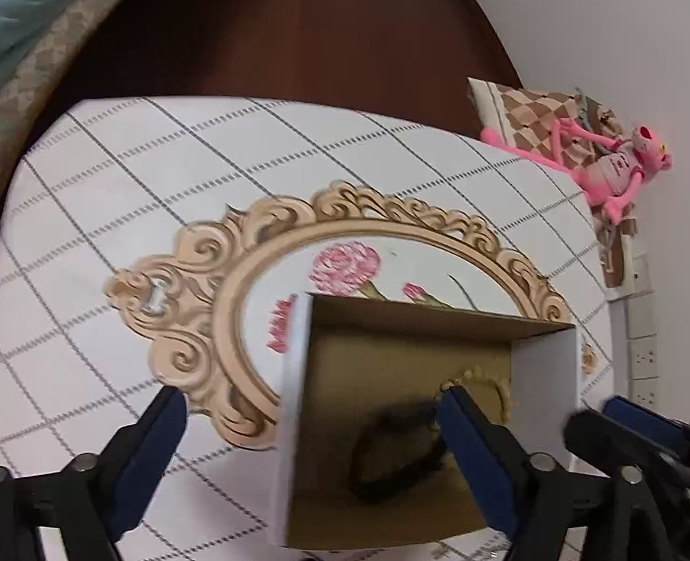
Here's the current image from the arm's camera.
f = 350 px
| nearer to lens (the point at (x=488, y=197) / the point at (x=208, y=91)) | The point at (x=488, y=197) |
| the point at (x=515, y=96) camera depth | 66cm |
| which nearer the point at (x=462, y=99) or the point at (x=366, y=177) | The point at (x=366, y=177) |
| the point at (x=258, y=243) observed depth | 23cm |
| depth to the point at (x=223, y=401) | 20cm |
